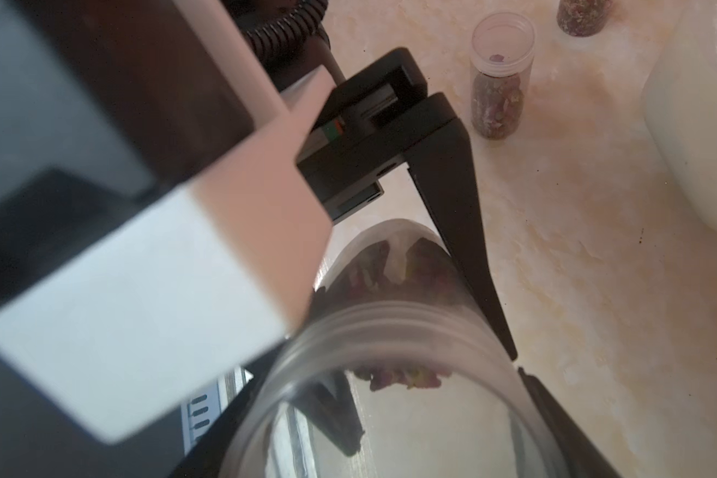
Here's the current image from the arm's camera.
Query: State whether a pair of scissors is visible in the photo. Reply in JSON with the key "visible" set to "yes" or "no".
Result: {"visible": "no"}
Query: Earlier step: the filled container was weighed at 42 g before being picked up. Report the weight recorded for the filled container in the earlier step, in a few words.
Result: 42 g
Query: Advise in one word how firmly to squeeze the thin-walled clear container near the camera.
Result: Gently
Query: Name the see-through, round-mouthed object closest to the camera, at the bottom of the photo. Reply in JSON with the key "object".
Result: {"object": "clear plastic jar"}
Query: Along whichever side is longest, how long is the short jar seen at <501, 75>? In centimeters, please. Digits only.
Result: 12.3
